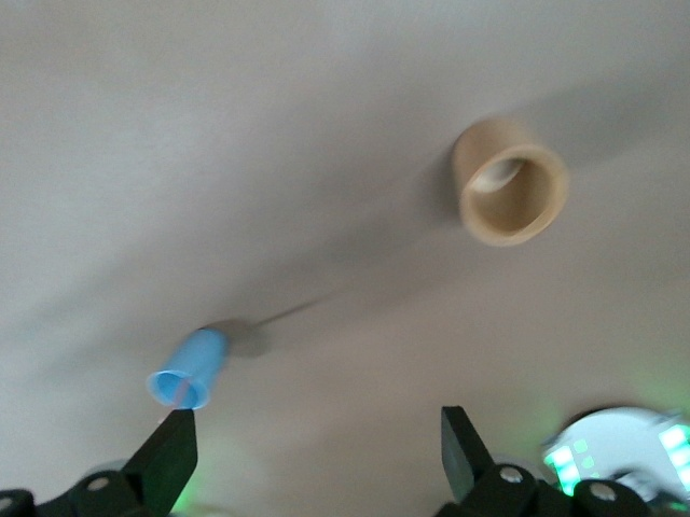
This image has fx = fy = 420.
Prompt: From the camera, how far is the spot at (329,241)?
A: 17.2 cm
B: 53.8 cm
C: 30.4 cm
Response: B: 53.8 cm

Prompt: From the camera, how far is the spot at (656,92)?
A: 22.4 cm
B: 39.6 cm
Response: B: 39.6 cm

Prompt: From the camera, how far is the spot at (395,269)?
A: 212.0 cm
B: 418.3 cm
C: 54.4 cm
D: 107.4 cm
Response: C: 54.4 cm

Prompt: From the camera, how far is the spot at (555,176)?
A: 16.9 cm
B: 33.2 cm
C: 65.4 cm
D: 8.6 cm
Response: B: 33.2 cm

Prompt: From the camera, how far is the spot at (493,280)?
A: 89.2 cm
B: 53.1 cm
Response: B: 53.1 cm

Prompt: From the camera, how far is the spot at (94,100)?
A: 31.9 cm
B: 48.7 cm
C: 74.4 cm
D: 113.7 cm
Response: B: 48.7 cm

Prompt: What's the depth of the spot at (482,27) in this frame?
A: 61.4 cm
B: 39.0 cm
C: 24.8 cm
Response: B: 39.0 cm

